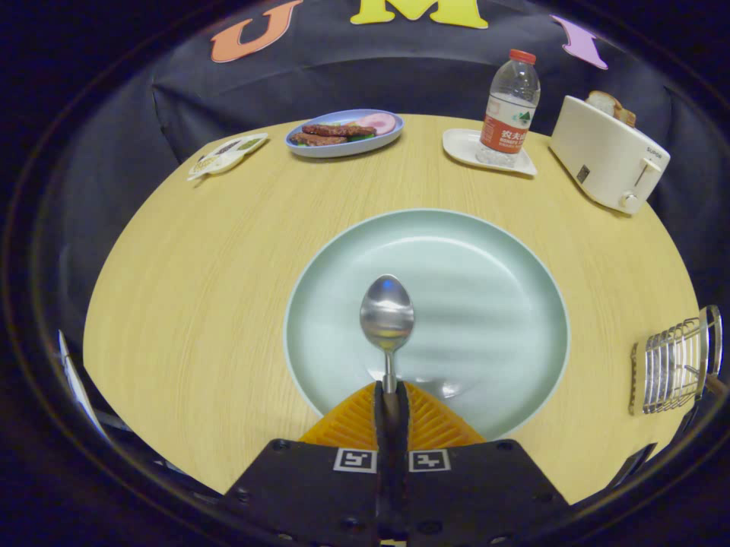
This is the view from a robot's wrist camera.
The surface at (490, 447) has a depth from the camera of 56 mm.
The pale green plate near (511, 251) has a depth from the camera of 179 mm.
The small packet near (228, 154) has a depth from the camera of 380 mm.
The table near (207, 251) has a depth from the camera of 249 mm.
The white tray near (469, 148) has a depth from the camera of 317 mm.
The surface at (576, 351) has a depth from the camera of 135 mm.
